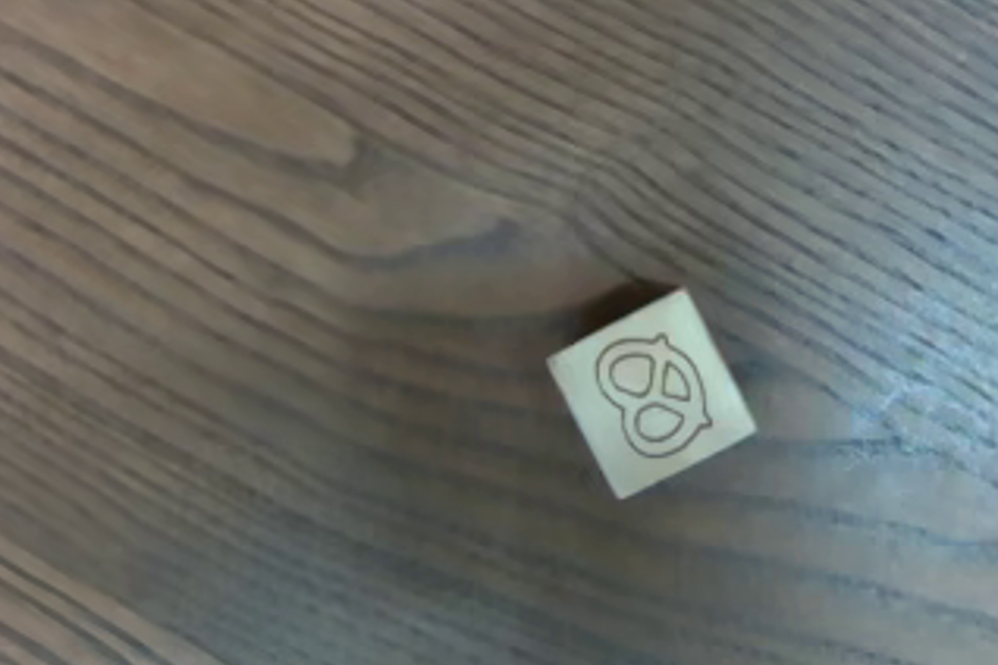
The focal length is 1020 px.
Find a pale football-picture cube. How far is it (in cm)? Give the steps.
Position in the image: (648, 387)
Endpoints: (616, 324), (687, 465)
Apparent size = sqrt((687 - 616)^2 + (465 - 324)^2) = 158 px
Actual size: about 2.9 cm
Depth = focal length * actual size / apparent size = 1020 * 2.9 / 158 = 18.7 cm
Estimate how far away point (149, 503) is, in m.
0.234
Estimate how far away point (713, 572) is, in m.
0.224
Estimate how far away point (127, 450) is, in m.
0.233
